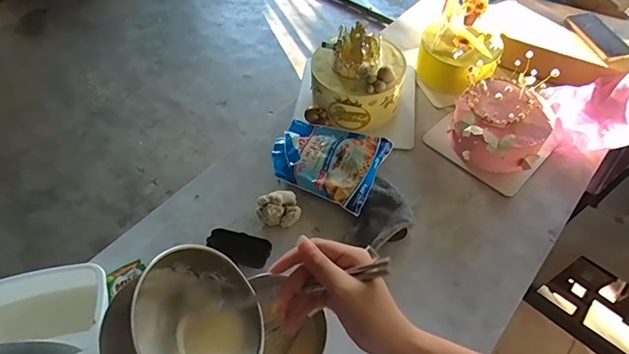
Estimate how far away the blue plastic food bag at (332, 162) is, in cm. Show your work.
Opposite edges: (276, 139), (373, 185)
Physical size ≈ 21.0 cm
Size in the image = sqrt((373 - 276)^2 + (185 - 139)^2) = 107 px
Focal length ≈ 400 px
Distance from the camera = focal length * physical size / size in the image = 400 * 21.0 / 107 = 78.5 cm
